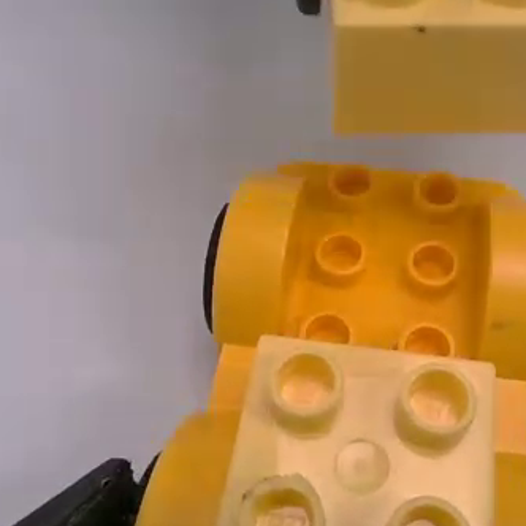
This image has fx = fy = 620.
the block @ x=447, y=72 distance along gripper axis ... 0.016 m
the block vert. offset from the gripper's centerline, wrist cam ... up: 0.060 m
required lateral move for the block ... right
